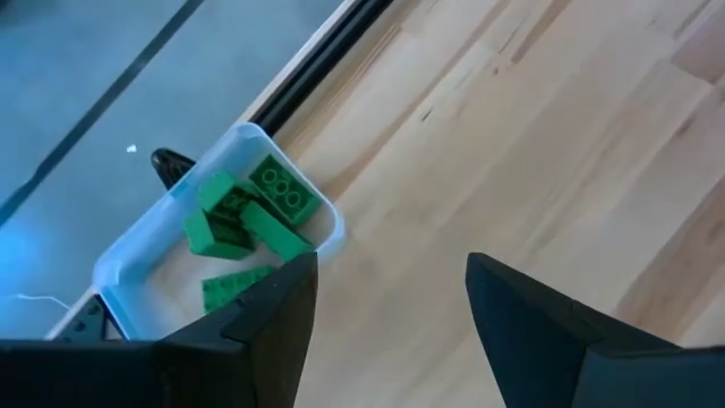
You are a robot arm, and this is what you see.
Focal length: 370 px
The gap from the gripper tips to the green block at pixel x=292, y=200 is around 9.1 inches.
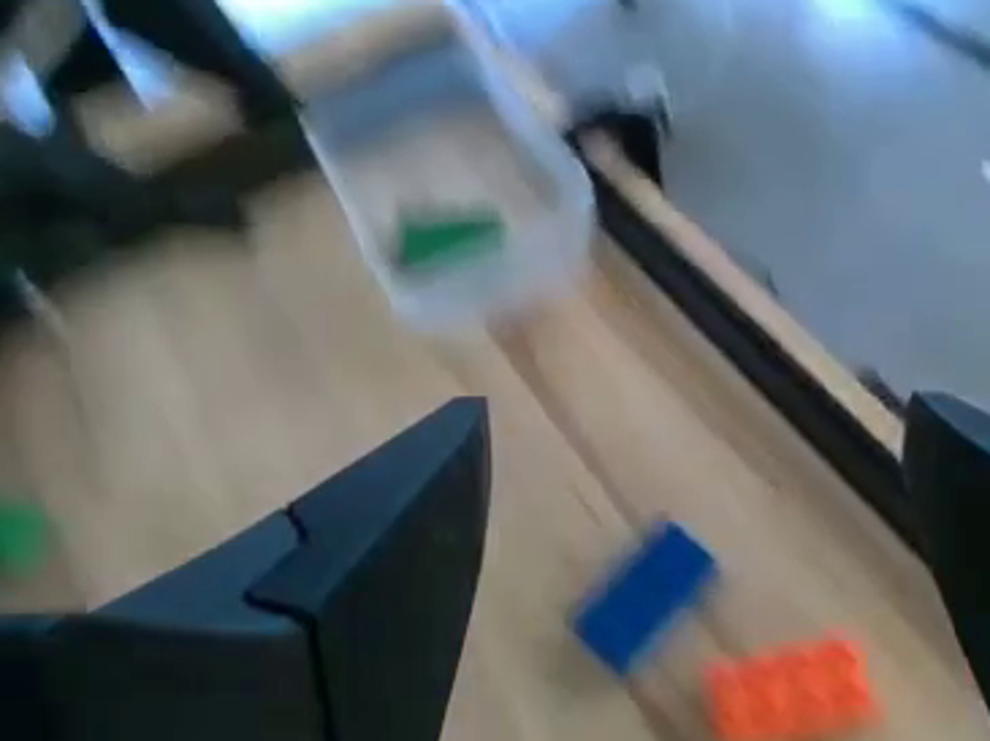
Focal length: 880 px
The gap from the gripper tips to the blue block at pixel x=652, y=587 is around 11.7 inches.
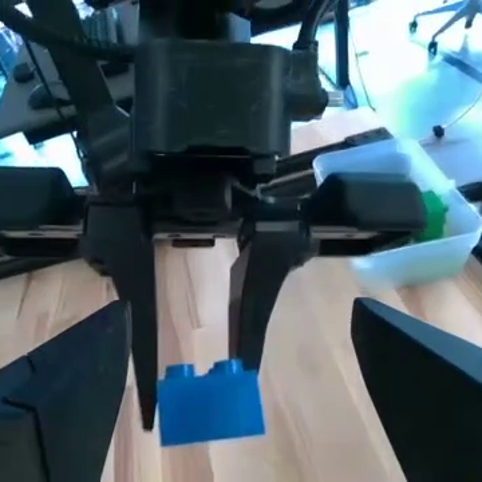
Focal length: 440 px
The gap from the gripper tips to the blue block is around 1.7 inches.
